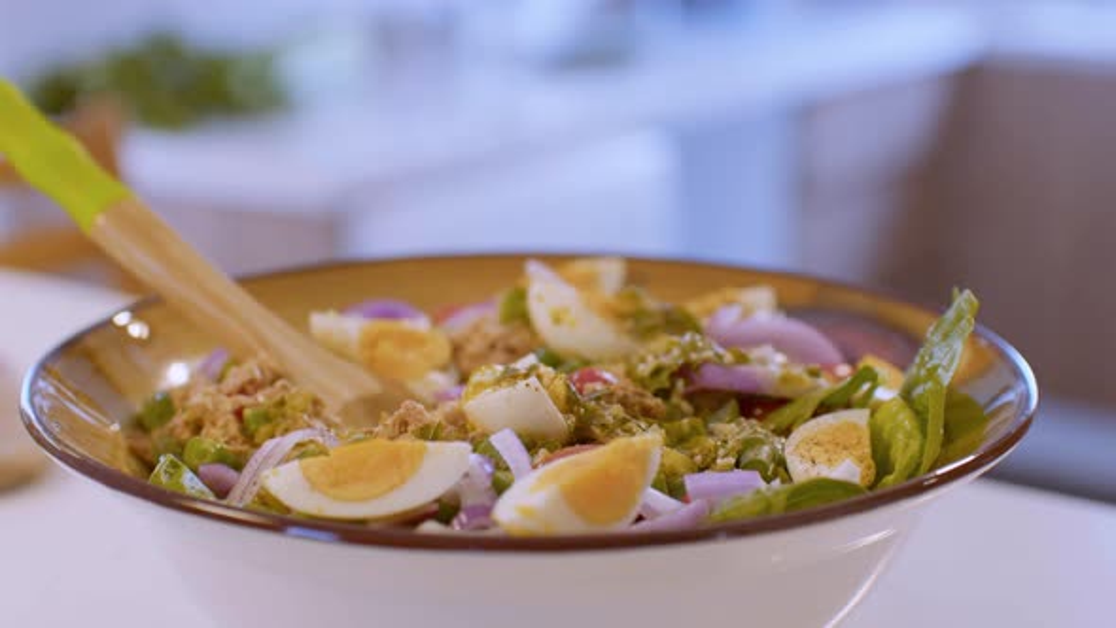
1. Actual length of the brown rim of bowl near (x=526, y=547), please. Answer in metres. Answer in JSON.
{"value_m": 0.24}
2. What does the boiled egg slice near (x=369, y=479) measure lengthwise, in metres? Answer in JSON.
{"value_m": 0.05}
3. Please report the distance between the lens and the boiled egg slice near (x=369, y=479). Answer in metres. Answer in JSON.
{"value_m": 0.57}
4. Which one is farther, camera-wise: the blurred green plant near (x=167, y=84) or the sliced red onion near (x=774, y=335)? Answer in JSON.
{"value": "blurred green plant"}
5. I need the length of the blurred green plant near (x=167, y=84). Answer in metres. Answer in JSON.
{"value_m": 0.24}
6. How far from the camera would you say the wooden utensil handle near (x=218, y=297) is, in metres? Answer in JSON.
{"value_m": 0.71}
